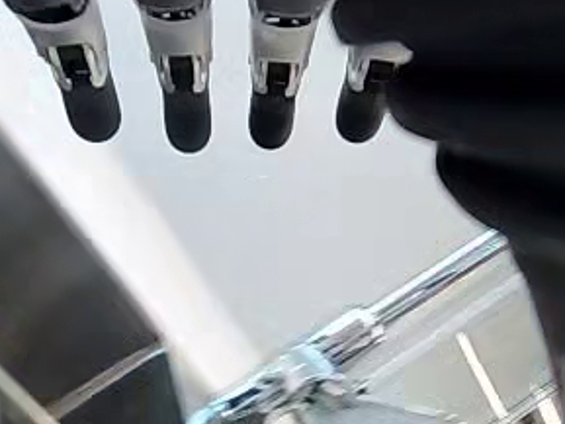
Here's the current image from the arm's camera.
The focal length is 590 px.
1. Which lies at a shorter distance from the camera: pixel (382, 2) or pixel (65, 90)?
pixel (382, 2)
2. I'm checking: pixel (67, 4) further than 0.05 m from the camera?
Yes.
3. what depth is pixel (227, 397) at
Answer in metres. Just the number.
0.465
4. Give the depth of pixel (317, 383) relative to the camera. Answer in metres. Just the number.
0.438
